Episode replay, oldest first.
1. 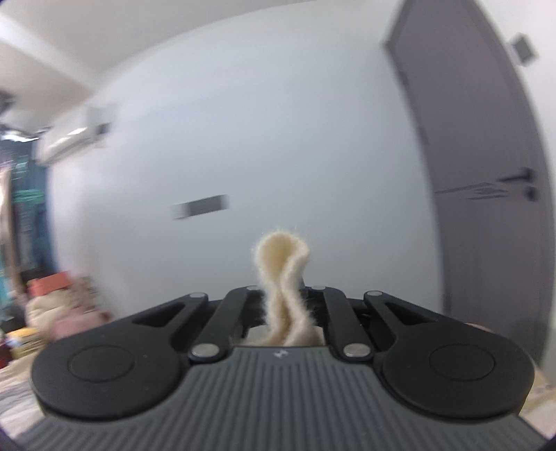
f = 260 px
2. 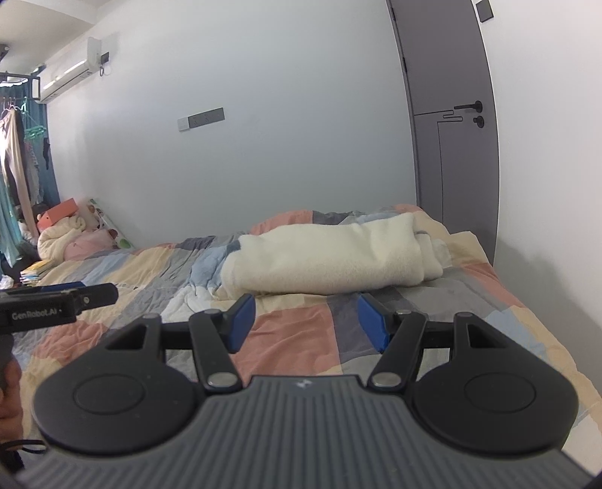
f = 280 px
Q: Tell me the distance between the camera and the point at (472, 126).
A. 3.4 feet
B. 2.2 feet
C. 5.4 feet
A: A. 3.4 feet
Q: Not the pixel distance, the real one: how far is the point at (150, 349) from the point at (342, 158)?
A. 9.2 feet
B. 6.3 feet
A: B. 6.3 feet
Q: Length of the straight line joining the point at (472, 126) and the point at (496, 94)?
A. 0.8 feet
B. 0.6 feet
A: A. 0.8 feet
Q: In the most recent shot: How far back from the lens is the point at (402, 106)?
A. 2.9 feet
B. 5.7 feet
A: B. 5.7 feet
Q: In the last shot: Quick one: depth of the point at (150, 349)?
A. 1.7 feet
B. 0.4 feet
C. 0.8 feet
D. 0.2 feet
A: D. 0.2 feet
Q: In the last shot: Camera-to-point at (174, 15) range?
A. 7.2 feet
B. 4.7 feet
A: B. 4.7 feet
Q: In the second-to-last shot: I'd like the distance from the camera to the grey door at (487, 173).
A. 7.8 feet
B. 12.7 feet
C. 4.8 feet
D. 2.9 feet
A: D. 2.9 feet
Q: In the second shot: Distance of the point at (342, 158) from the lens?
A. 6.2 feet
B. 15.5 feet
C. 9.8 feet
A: A. 6.2 feet
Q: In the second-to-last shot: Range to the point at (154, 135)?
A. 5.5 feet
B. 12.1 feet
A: A. 5.5 feet
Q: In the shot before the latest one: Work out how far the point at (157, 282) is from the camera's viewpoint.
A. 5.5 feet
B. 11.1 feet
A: A. 5.5 feet
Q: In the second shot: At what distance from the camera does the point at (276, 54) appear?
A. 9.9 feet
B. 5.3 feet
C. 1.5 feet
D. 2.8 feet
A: B. 5.3 feet
